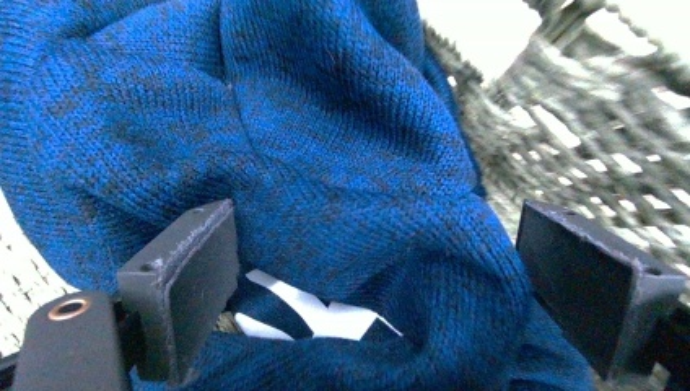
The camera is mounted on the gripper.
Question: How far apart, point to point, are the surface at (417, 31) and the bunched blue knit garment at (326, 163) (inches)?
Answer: About 1.8 in

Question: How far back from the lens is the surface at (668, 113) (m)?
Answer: About 0.075 m

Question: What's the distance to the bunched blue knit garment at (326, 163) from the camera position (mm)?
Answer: About 97 mm

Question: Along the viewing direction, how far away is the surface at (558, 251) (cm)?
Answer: About 8.1 cm

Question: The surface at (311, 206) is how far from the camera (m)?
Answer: About 0.092 m

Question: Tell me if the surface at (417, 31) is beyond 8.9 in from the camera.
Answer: No

